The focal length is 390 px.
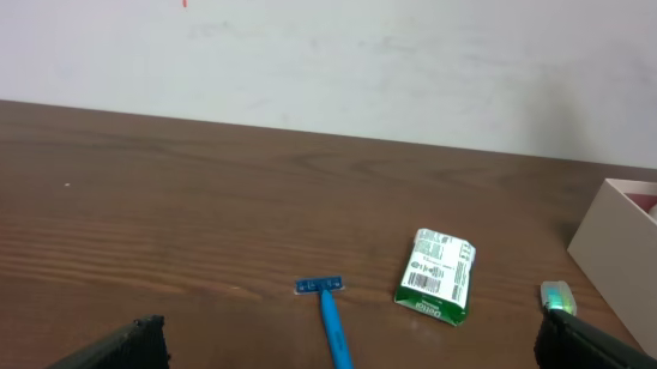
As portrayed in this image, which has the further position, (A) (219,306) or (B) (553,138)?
(B) (553,138)

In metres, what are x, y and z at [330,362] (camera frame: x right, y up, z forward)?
(0.001, -0.127, 0.273)

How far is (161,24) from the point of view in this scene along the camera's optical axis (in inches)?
21.79

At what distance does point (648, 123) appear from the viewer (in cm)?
60.0

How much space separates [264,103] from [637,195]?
0.487 meters

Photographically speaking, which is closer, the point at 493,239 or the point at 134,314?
the point at 134,314

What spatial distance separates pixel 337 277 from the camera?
0.335 m

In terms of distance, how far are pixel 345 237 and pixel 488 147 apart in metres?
0.355

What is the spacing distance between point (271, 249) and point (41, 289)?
0.601ft

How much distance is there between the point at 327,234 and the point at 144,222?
0.183 m

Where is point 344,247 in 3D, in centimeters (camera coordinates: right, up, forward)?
(1.6, -6.3, 38.5)

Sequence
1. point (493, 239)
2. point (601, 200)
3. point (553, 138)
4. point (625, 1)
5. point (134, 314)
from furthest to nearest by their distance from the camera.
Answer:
1. point (553, 138)
2. point (625, 1)
3. point (493, 239)
4. point (601, 200)
5. point (134, 314)

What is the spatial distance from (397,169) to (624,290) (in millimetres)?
294

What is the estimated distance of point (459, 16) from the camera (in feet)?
1.744

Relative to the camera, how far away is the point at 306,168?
52.0 cm

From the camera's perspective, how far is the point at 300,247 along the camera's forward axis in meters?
0.380

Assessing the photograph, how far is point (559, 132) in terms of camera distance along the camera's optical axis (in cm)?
61.2

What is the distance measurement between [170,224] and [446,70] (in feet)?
1.405

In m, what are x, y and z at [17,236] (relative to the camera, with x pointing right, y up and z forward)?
(-0.281, -0.047, 0.359)

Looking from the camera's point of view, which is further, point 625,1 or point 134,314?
point 625,1

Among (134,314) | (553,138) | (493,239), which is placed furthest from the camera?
(553,138)

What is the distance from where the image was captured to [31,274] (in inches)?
12.64

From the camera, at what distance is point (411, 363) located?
10.90 inches
